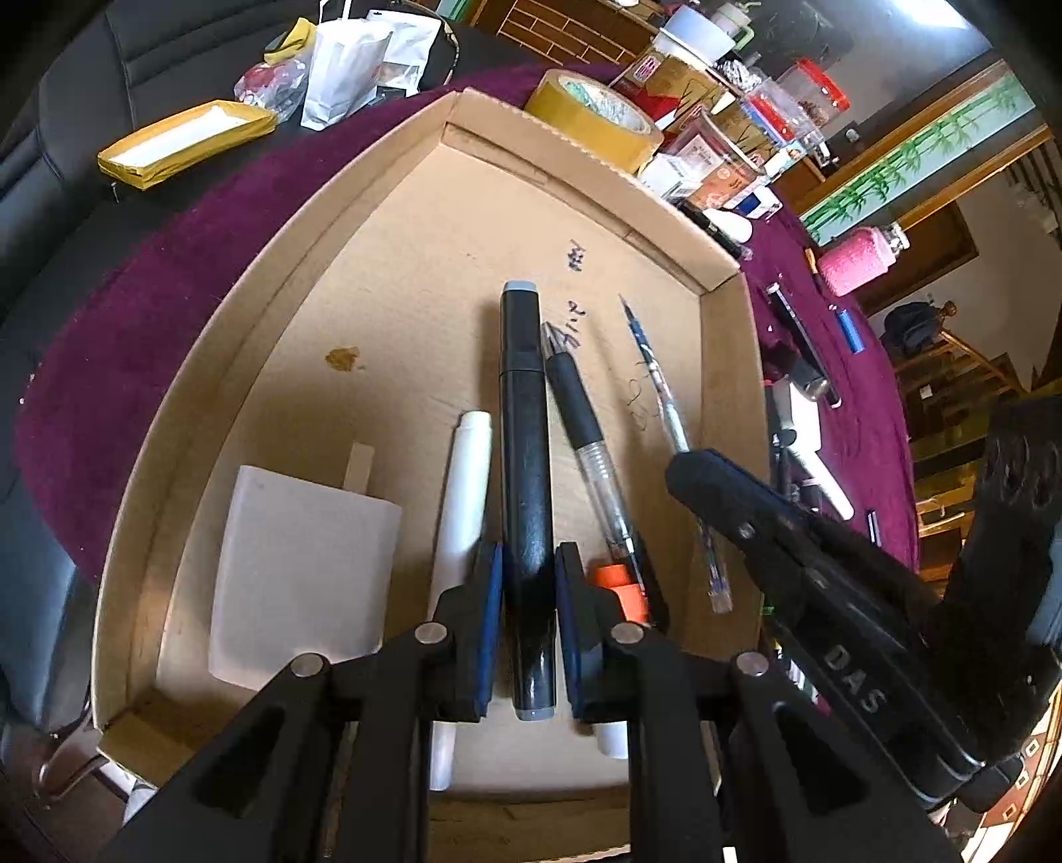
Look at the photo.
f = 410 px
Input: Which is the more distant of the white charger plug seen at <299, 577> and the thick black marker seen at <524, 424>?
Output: thick black marker
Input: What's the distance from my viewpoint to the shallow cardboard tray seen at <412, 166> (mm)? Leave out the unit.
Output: 166
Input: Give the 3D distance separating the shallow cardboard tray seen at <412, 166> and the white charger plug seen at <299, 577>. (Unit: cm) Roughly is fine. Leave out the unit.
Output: 19
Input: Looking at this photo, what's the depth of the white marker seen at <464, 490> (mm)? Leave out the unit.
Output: 125
